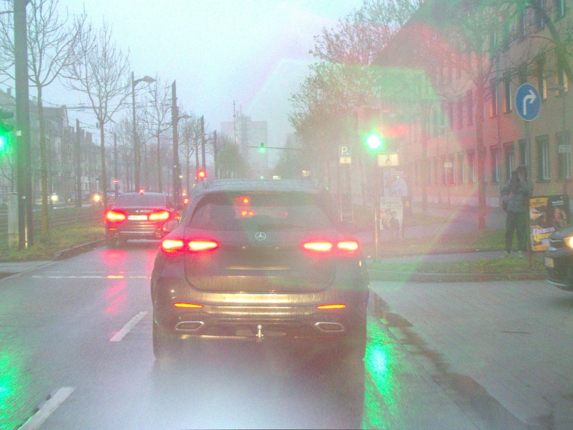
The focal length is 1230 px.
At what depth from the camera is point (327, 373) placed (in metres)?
9.70

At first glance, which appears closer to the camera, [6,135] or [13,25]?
[6,135]

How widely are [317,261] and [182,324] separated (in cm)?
117

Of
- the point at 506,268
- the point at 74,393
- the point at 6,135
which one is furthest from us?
the point at 6,135

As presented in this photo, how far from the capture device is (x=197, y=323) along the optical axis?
31.6 ft

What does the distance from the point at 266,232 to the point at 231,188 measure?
437 millimetres

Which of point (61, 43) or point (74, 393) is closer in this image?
point (74, 393)

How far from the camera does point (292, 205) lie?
9723mm

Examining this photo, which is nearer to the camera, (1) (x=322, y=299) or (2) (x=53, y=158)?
(1) (x=322, y=299)

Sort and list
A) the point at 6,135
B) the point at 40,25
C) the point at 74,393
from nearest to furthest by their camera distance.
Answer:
1. the point at 74,393
2. the point at 6,135
3. the point at 40,25

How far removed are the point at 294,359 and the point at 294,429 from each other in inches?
21.1

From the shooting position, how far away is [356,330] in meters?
9.62

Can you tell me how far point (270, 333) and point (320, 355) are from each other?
430 millimetres

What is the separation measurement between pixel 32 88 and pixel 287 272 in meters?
19.8

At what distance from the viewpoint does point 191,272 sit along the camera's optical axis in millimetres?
9670

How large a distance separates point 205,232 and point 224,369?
108 cm

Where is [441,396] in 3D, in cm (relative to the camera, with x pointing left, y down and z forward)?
(-119, 138, 941)

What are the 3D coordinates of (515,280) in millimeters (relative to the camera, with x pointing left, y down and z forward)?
(-3511, 988, 18832)

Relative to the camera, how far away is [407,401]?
943 cm

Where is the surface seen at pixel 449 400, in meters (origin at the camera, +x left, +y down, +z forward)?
(-1.26, 1.43, 9.53)

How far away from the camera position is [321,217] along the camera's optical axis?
9733 millimetres

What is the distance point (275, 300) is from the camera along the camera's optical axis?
9.64 meters

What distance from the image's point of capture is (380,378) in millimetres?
9600
